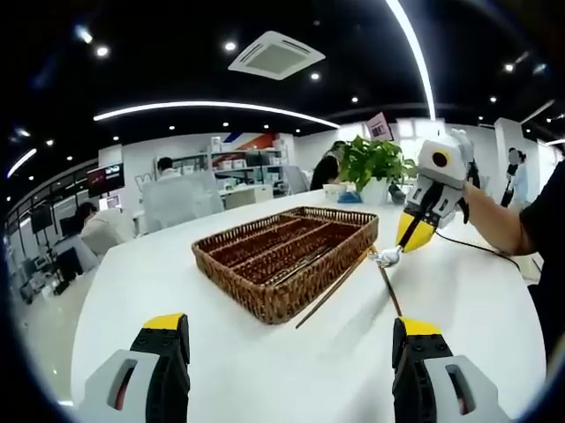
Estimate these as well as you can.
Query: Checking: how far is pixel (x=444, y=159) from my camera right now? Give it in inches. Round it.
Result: 7 inches
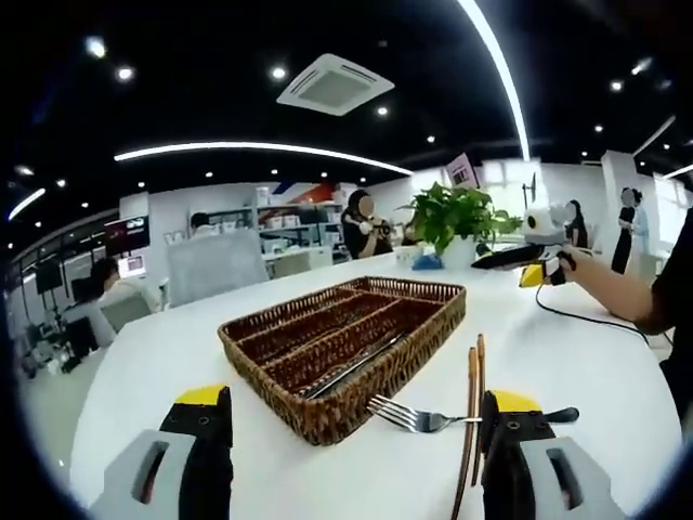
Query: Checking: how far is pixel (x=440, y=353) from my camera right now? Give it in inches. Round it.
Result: 11 inches
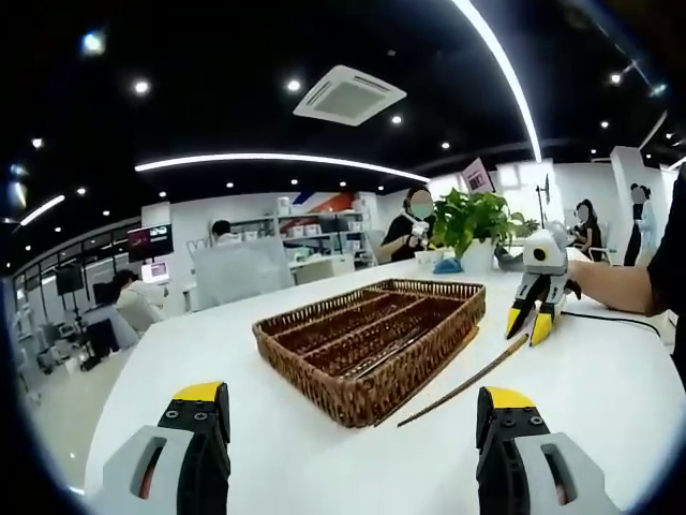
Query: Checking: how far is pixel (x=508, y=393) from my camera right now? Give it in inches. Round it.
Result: 3 inches
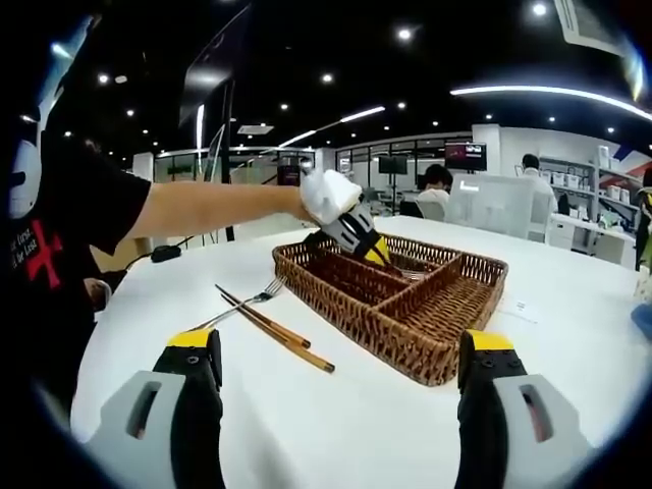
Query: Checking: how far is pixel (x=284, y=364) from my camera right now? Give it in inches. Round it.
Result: 8 inches
